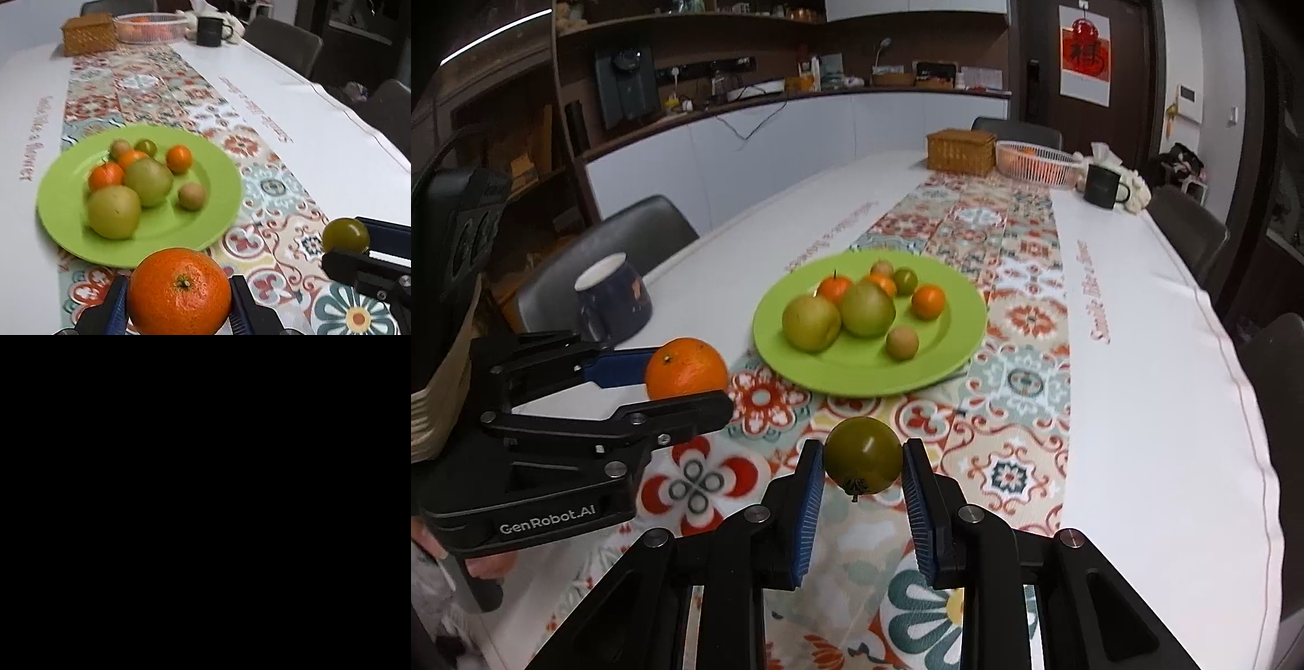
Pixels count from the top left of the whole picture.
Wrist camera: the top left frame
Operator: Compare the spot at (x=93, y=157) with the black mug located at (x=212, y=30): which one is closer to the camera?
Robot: The spot at (x=93, y=157).
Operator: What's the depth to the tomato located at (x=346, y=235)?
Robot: Around 0.138 metres.
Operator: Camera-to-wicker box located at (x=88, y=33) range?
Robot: Around 0.734 metres.
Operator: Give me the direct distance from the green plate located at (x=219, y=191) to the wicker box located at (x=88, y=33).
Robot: Around 0.701 metres.
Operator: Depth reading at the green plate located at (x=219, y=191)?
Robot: Around 0.305 metres.
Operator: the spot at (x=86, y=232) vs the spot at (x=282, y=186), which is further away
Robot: The spot at (x=282, y=186).
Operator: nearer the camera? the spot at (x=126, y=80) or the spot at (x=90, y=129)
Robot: The spot at (x=90, y=129).
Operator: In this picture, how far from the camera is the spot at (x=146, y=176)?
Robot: Around 0.268 metres.
